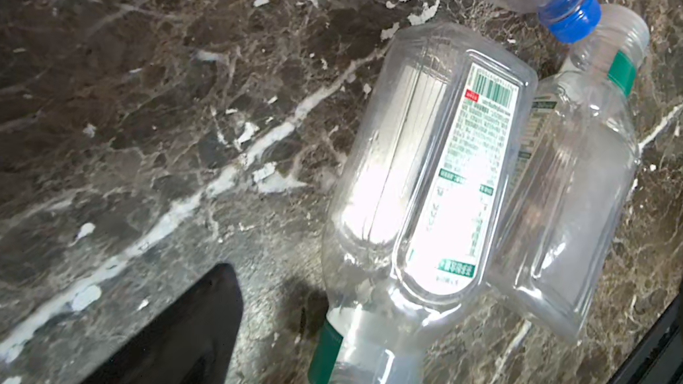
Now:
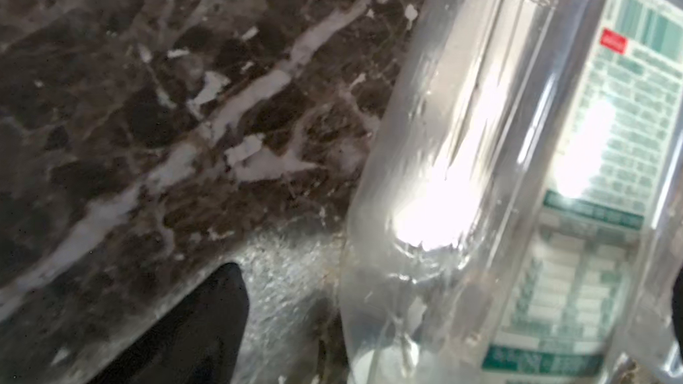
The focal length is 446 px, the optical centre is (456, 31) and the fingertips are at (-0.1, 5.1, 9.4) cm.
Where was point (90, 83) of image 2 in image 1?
[182, 128]
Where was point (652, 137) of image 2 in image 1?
[495, 145]
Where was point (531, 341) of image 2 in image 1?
[434, 251]
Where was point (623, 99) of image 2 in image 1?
[478, 124]
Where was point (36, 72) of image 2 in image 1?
[153, 120]
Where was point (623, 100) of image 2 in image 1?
[478, 125]
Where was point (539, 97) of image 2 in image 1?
[435, 124]
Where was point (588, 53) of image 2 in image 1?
[459, 102]
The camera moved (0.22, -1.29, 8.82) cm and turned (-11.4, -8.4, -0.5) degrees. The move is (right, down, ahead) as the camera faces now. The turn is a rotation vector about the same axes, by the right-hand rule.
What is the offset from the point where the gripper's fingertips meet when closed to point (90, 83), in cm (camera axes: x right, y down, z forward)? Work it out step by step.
In image 1: (182, 128)
Lens distortion: small
Corrected for the turn = (182, 128) rotated by (11.4, 8.4, 0.5) degrees = (269, 32)
Disparity in x = 269 - 90 = 179 px
Pixels from centre = 269 - 456 = -187 px
Depth = (focal length * move right - pixels from centre * move ahead) / disparity = (446 * 0.22 - (-187) * 8.82) / 179 = (98.12 - (-1649.34)) / 179 = 1747.46 / 179 = 9.8 cm
Right of the camera = (x - centre x) * depth / focal length = (90 - 456) * 9.8 / 446 = -8.0 cm
Down from the camera = (y - centre y) * depth / focal length = (83 - 31) * 9.8 / 446 = 1.1 cm
From the fingertips = (right, down, depth) - fingertips = (-8.0, 1.1, 9.8) - (-0.1, 5.1, 9.4) = (-7.9, -4.0, 0.4) cm
Would the fingertips close on that exact spot? no
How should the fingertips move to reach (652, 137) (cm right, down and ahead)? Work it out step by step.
In image 1: (495, 145)
Lens distortion: small
Corrected for the turn = (495, 145) rotated by (11.4, 8.4, 0.5) degrees = (560, 56)
Disparity in x = 560 - 652 = -92 px
Pixels from centre = 560 - 456 = 104 px
Depth = (focal length * move right - pixels from centre * move ahead) / disparity = (446 * 0.22 - 104 * 8.82) / (-92) = (98.12 - 917.28) / (-92) = -819.16 / (-92) = 8.9 cm
Right of the camera = (x - centre x) * depth / focal length = (652 - 456) * 8.9 / 446 = 3.9 cm
Down from the camera = (y - centre y) * depth / focal length = (137 - 31) * 8.9 / 446 = 2.1 cm
From the fingertips = (right, down, depth) - fingertips = (3.9, 2.1, 8.9) - (-0.1, 5.1, 9.4) = (4.0, -3.0, -0.5) cm
Would the fingertips close on that exact spot? no
